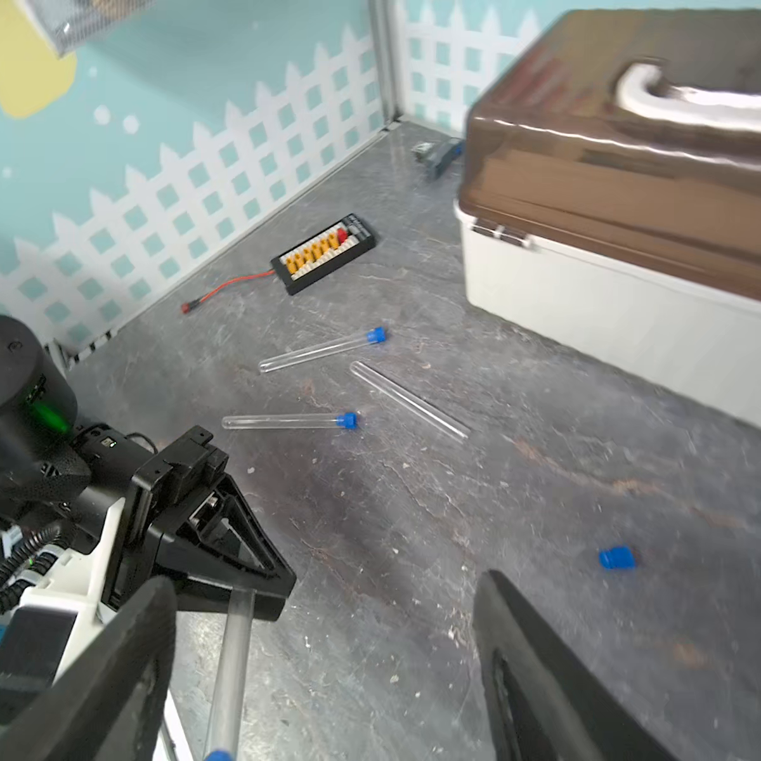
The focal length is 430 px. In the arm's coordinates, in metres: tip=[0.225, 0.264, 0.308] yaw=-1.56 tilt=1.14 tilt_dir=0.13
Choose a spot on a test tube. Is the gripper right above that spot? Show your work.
Test tube: pixel (373, 337)
Where the gripper would land: (414, 696)
Error right in the image ~ -0.007 m
Error up in the image ~ 0.329 m
Image right, in the arm's axes = (cos(yaw), sin(yaw)) = (cos(-1.56), sin(-1.56)) = (0.011, -1.000)
Image up, in the arm's axes = (-sin(yaw), cos(yaw)) = (1.000, 0.011)
Move = error right * image right + error up * image up = -0.007 * (0.011, -1.000) + 0.329 * (1.000, 0.011) = (0.329, 0.011) m
Target = tip + move = (0.225, 0.264) + (0.329, 0.011) = (0.554, 0.275) m
Length of the move = sqrt(0.329**2 + 0.011**2) = 0.329 m
Lined up (within 0.02 m)? 0.329 >= 0.02, so no
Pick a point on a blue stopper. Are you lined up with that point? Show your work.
Blue stopper: pixel (614, 559)
Where the gripper would land: (414, 696)
Error right in the image ~ 0.164 m
Error up in the image ~ 0.080 m
Image right, in the arm's axes = (cos(yaw), sin(yaw)) = (cos(-1.56), sin(-1.56)) = (0.011, -1.000)
Image up, in the arm's axes = (-sin(yaw), cos(yaw)) = (1.000, 0.011)
Move = error right * image right + error up * image up = 0.164 * (0.011, -1.000) + 0.080 * (1.000, 0.011) = (0.082, -0.163) m
Target = tip + move = (0.225, 0.264) + (0.082, -0.163) = (0.307, 0.101) m
Length of the move = sqrt(0.082**2 + (-0.163)**2) = 0.182 m
Lined up (within 0.02 m)? 0.182 >= 0.02, so no
